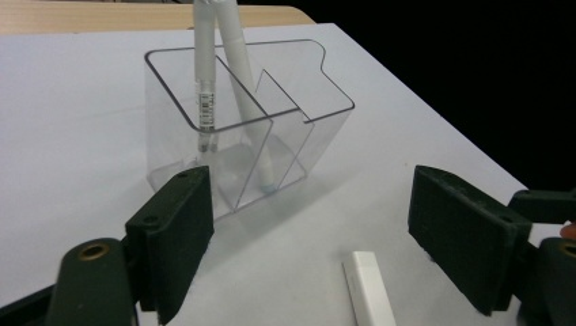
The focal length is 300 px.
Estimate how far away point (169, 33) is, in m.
0.343
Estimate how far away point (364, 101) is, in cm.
39.9
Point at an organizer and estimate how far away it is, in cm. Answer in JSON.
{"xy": [269, 146], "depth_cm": 17.5}
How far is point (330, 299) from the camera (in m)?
0.208
